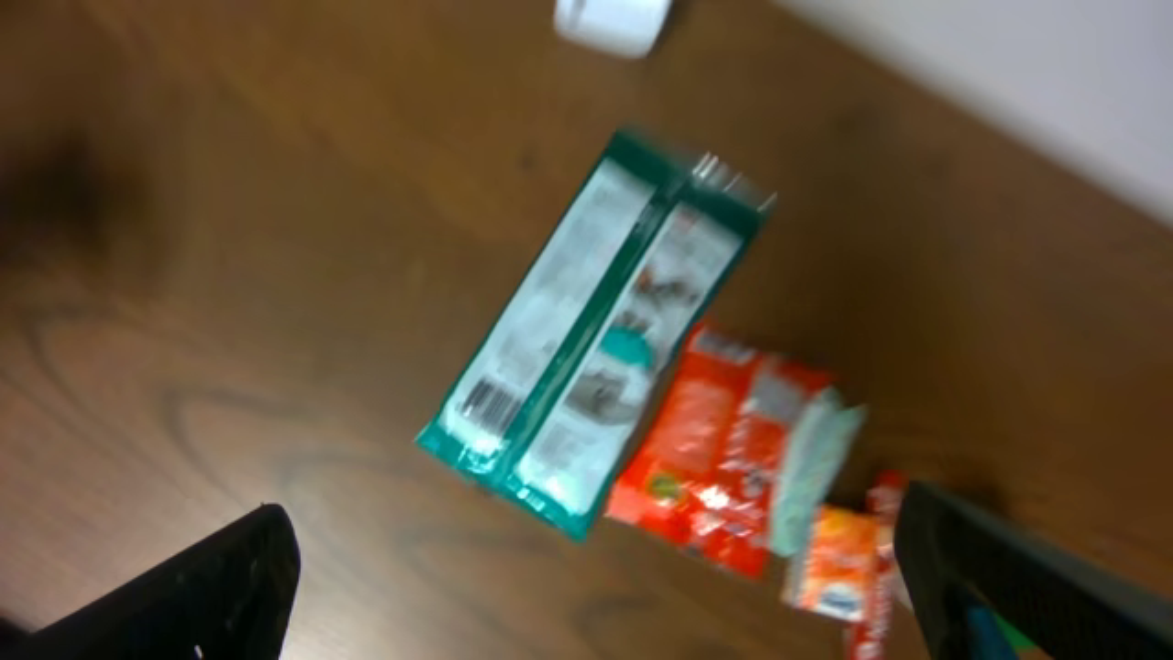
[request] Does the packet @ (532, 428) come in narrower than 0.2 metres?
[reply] yes
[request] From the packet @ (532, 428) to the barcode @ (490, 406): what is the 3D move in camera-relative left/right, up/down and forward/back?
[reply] 0.031 metres left, 0.016 metres up and 0.002 metres forward
